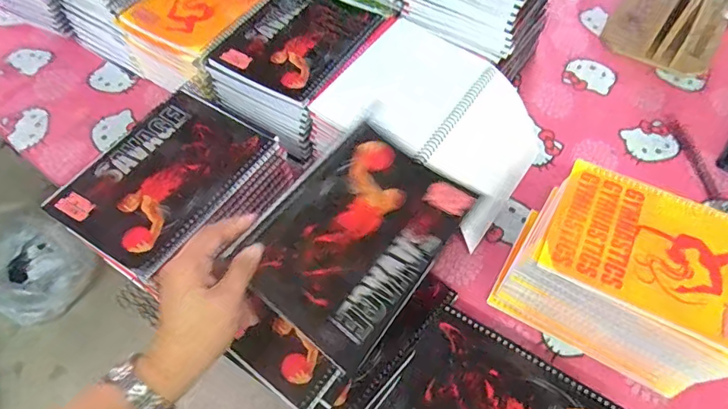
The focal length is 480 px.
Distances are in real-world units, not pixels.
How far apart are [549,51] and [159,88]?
2.024 feet

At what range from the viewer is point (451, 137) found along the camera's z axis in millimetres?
563

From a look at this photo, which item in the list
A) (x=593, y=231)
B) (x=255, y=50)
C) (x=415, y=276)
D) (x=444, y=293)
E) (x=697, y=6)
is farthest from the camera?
(x=697, y=6)

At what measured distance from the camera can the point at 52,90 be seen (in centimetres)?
76.3

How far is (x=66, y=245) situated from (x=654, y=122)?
134.7 cm

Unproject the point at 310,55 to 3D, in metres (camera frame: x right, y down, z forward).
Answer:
(-0.070, -0.194, 0.626)

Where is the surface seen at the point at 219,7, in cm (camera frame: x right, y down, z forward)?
(-20.5, -28.1, 68.0)

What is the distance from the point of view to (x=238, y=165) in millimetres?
513

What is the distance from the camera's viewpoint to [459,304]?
55.7 cm

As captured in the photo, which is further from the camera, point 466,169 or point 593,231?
point 466,169

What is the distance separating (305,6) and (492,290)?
1.515 feet

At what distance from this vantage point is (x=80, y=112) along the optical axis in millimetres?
720

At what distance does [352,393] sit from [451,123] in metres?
0.319

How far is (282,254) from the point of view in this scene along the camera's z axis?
435mm

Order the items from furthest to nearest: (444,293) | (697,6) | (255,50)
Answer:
(697,6) → (255,50) → (444,293)

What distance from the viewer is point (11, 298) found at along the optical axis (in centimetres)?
120.0

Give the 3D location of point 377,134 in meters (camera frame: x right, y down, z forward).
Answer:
(0.013, -0.070, 0.481)

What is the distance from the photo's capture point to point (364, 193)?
0.462m

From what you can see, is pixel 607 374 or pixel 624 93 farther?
pixel 624 93

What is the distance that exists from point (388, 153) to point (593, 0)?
0.609 metres

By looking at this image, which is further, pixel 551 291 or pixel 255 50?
pixel 255 50

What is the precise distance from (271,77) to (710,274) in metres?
0.523

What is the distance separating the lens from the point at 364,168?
46.6cm
